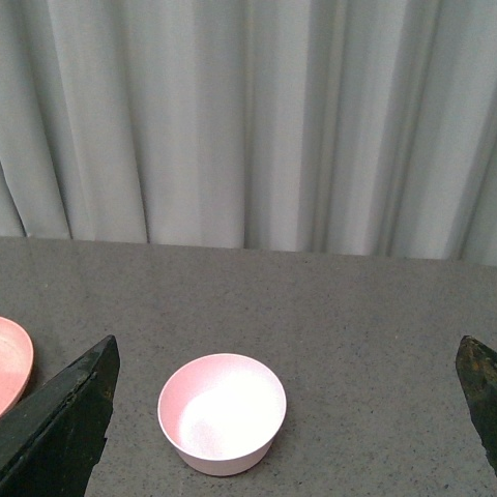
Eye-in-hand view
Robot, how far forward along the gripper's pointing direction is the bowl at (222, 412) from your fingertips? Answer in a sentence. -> That'd be 8.2 inches.
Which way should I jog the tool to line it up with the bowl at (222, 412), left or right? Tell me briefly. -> From what I can see, left.
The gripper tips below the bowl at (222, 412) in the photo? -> No.
